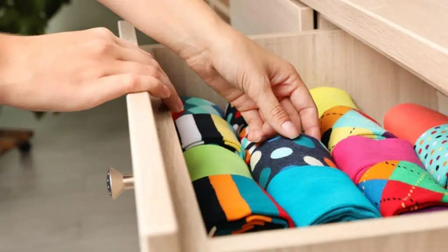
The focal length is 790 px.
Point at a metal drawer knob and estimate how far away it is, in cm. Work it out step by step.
Location: (118, 182)
Edges: (107, 182), (133, 183)
Span in the image = √((133 − 107)² + (183 − 182)²) = 26 px
Real span ≈ 2.3 cm
Distance = focal length × real span / span in the image = 790 × 2.3 / 26 = 69.9 cm
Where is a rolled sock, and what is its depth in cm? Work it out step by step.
Location: (308, 182)
Edges: (255, 148), (378, 216)
Span in the image = √((378 − 255)² + (216 − 148)²) = 141 px
Real span ≈ 12.3 cm
Distance = focal length × real span / span in the image = 790 × 12.3 / 141 = 68.9 cm
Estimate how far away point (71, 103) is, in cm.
74.4
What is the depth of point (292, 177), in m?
0.707
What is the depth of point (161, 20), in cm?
87.2
